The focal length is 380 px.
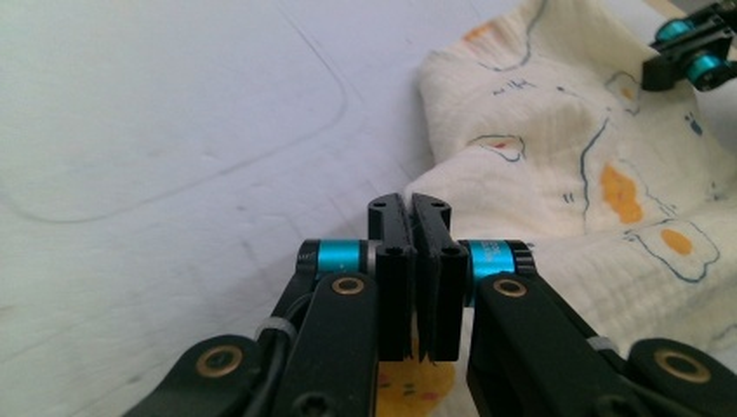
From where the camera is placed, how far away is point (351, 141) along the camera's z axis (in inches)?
7.03

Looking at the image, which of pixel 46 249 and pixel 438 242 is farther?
pixel 46 249

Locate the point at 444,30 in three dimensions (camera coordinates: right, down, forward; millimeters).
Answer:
(49, -116, 245)

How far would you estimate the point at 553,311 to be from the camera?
63 mm

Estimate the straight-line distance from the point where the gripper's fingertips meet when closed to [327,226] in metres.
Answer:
0.05

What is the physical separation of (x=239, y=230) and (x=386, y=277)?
0.270ft

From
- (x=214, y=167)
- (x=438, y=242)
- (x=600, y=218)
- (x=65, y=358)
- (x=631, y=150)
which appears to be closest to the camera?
(x=438, y=242)

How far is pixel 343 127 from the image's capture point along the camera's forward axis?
0.596ft

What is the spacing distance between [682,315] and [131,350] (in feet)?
0.71

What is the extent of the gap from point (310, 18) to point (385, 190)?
12.1 centimetres

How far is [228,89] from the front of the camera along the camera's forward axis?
177 mm

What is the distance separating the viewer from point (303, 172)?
0.535 feet

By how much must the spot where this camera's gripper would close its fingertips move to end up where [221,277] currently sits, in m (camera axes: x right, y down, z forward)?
(-0.062, 0.017, 0.020)

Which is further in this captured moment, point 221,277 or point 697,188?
point 697,188

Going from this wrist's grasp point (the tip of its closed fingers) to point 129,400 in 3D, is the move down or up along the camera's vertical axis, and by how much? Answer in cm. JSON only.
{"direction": "down", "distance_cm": 4.9}

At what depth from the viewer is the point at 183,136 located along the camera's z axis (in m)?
0.16

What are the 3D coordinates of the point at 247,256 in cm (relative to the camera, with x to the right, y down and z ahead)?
(-4.5, 1.8, 13.9)

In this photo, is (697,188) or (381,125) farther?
(697,188)

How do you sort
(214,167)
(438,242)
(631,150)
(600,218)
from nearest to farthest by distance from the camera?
(438,242) → (214,167) → (600,218) → (631,150)

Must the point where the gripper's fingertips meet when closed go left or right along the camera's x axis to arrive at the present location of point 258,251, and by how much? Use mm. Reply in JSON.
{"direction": "left", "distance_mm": 51}

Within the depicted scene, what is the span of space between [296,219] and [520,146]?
11.4 centimetres

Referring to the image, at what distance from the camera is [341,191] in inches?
6.41

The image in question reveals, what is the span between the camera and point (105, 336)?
0.380 feet

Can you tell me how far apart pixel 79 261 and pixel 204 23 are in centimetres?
13.5

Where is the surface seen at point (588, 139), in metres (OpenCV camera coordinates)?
(0.118, -0.037, 0.202)

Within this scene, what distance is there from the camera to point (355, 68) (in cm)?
20.5

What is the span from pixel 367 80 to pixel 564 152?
0.11 m
